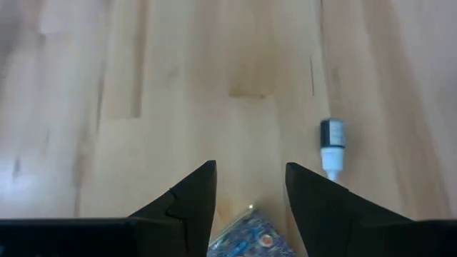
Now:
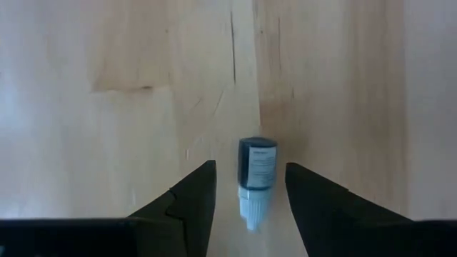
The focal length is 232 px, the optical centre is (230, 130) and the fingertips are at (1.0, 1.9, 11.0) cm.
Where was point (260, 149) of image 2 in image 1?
[336, 121]
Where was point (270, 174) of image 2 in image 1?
[343, 137]
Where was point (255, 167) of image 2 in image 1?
[334, 132]
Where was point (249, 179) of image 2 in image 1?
[331, 139]
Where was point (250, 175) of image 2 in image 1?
[331, 137]
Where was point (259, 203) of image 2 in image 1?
[338, 156]
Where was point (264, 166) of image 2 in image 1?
[339, 131]
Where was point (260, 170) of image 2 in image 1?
[337, 134]
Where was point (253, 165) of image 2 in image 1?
[332, 131]
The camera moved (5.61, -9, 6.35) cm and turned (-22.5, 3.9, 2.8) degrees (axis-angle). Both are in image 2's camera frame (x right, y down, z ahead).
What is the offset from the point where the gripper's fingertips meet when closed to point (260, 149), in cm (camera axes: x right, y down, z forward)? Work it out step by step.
Same point in image 1: (336, 121)
Lens distortion: small
Without the rotation = (336, 121) rotated by (22.5, -3.9, -2.8) degrees = (324, 20)
Disparity in y = 20 - 149 = -129 px
Pixels from centre = 20 - 130 = -110 px
Depth = (focal length * move down - pixels from centre * move ahead) / disparity = (232 * (-9) - (-110) * 6.35) / (-129) = (-2088 - (-698.5)) / (-129) = -1389.5 / (-129) = 10.8 cm
Right of the camera = (x - centre x) * depth / focal length = (260 - 230) * 10.8 / 232 = 1.4 cm
Down from the camera = (y - centre y) * depth / focal length = (149 - 130) * 10.8 / 232 = 0.9 cm
From the fingertips = (right, down, depth) - fingertips = (1.4, 0.9, 10.8) - (1.0, 1.9, 11.0) = (0.4, -1.0, -0.2) cm
If I closed now, would that point be between the fingertips? maybe
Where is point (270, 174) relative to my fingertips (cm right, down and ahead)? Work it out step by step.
Same point in image 1: (343, 137)
Lens distortion: small
Without the rotation = (343, 137) rotated by (22.5, -3.9, -2.8) degrees = (329, 38)
Disparity in y = 38 - 174 = -136 px
Pixels from centre = 38 - 130 = -92 px
Depth = (focal length * move down - pixels from centre * move ahead) / disparity = (232 * (-9) - (-92) * 6.35) / (-136) = (-2088 - (-584.2)) / (-136) = -1503.8 / (-136) = 11.1 cm
Right of the camera = (x - centre x) * depth / focal length = (270 - 230) * 11.1 / 232 = 1.9 cm
Down from the camera = (y - centre y) * depth / focal length = (174 - 130) * 11.1 / 232 = 2.1 cm
From the fingertips = (right, down, depth) - fingertips = (1.9, 2.1, 11.1) - (1.0, 1.9, 11.0) = (0.9, 0.2, 0.1) cm
If I closed now, would that point be between the fingertips? yes
